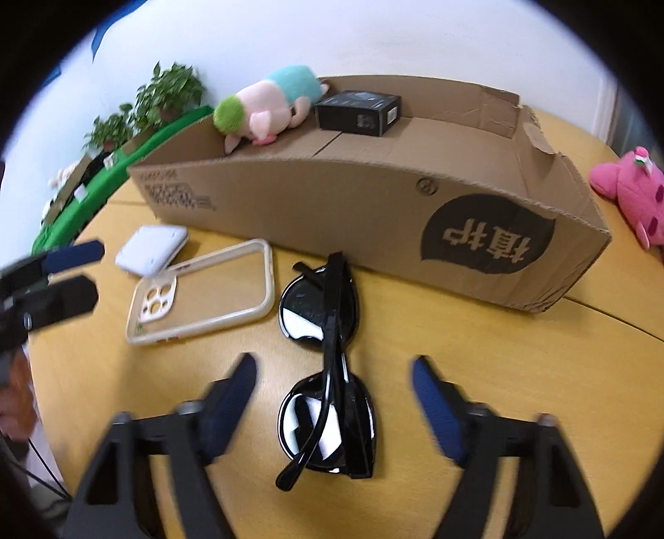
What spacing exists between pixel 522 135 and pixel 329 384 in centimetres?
38.1

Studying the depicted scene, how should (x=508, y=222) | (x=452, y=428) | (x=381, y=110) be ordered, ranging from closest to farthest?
(x=452, y=428) → (x=508, y=222) → (x=381, y=110)

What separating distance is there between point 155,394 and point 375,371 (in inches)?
6.52

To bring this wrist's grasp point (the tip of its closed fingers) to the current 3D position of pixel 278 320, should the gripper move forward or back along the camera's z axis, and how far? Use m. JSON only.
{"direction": "forward", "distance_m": 0.043}

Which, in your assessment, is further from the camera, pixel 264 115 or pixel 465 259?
pixel 264 115

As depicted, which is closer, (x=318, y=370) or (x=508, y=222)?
(x=508, y=222)

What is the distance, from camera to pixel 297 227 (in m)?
0.174

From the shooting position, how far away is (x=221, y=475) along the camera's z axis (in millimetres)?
114

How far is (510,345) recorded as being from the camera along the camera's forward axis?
0.135 m

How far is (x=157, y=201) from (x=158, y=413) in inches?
9.17

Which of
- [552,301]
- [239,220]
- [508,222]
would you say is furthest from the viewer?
[239,220]

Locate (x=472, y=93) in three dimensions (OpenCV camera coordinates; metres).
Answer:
(0.218, -0.304, 0.269)

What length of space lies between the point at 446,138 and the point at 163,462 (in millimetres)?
463

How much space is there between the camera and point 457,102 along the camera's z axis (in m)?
0.293

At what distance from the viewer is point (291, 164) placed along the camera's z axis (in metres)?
0.128

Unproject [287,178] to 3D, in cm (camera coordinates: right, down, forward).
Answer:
(-2.7, -6.4, 13.8)

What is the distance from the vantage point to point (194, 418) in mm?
64

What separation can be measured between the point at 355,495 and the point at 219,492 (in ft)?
0.272

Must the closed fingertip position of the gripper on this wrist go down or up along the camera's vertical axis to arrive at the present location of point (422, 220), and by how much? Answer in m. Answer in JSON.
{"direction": "up", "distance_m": 0.071}

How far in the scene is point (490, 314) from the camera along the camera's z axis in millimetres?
150

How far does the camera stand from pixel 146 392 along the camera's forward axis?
5.93 inches

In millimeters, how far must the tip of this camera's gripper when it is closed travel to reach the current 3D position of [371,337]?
35

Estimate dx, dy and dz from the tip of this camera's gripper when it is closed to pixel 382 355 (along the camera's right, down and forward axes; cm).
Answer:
(2.8, 0.5, 1.9)

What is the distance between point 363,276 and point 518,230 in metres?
0.111

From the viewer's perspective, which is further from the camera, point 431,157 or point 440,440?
point 431,157

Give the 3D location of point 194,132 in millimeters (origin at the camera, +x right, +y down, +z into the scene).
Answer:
(-203, -226, 280)

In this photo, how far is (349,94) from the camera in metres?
0.320
